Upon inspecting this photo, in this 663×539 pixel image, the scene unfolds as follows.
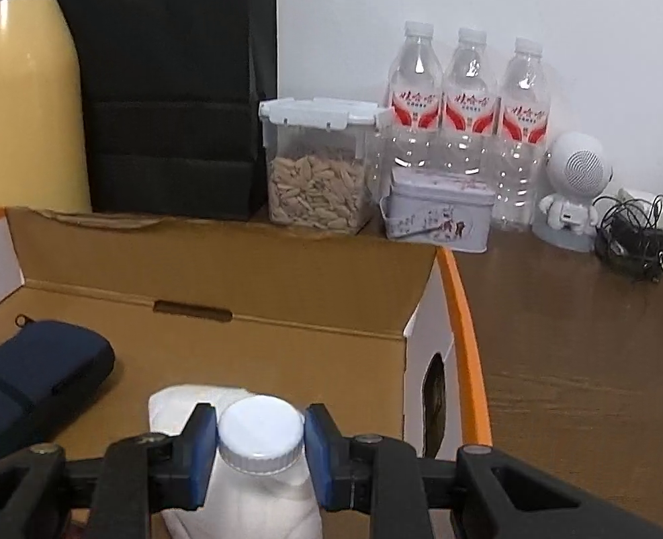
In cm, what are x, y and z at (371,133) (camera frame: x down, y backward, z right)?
(-12.8, -45.9, 3.9)

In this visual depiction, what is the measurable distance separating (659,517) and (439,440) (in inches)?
5.71

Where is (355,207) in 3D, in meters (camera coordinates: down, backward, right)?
(-0.061, -0.489, 0.024)

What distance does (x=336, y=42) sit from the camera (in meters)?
0.553

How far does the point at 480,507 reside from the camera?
0.073 m

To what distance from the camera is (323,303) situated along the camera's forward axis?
32.6cm

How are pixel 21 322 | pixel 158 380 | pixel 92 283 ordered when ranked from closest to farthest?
pixel 158 380 → pixel 21 322 → pixel 92 283

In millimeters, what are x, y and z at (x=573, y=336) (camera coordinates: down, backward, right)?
(49, -359, 192)

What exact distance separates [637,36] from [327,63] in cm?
40.2

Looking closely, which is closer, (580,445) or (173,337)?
(580,445)

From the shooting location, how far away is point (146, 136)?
506 mm

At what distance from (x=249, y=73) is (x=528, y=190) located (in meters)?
0.337

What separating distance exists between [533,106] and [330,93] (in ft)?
0.783

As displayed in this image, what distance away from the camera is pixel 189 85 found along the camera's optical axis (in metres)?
0.479

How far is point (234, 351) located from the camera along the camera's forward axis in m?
0.303

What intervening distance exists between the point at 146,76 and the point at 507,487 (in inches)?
20.60

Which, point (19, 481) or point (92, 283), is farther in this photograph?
point (92, 283)

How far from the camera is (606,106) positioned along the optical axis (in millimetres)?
536

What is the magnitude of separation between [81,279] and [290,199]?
22.8 cm

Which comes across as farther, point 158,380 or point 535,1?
point 535,1

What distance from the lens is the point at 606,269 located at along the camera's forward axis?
1.636 feet

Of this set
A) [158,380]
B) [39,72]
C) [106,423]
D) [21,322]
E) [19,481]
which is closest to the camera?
[19,481]

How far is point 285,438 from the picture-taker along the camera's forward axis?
0.127m
